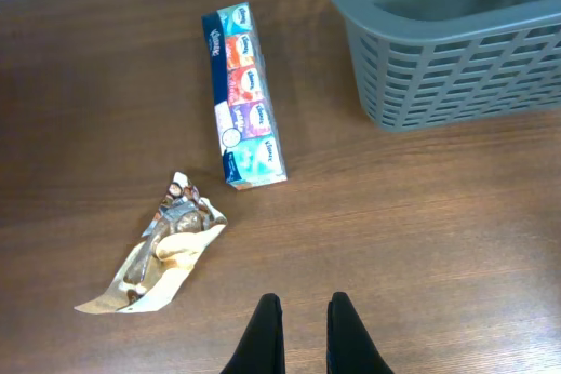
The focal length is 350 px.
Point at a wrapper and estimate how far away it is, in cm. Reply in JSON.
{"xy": [186, 225], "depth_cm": 44.4}
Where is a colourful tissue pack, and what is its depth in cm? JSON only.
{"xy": [246, 123], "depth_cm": 46.5}
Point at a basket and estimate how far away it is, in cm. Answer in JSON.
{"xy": [465, 57], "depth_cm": 28.1}
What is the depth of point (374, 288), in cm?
45.8
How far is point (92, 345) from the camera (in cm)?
46.3
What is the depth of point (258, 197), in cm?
49.8
